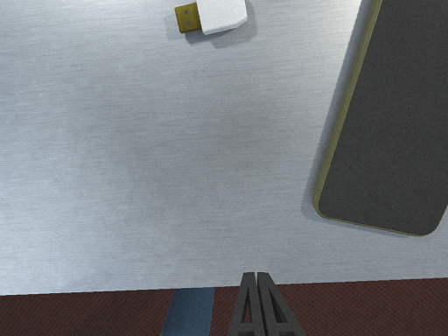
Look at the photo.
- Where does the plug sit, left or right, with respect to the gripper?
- left
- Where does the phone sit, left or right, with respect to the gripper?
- right
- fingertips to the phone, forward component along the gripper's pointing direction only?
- 0.070 m
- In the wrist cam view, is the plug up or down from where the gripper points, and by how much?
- up 0.099 m
